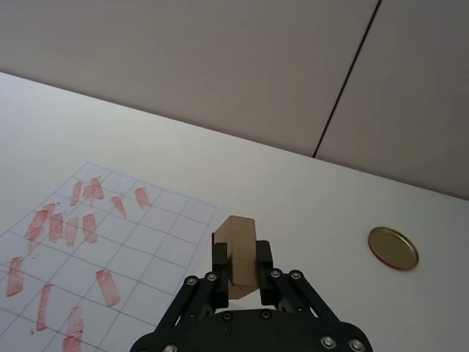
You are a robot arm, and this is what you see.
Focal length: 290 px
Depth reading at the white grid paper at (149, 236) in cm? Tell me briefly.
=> 33.9 cm.
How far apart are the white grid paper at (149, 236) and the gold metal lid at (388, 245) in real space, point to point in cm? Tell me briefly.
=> Approximately 31.6 cm.
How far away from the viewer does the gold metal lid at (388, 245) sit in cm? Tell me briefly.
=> Somewhere near 39.2 cm.
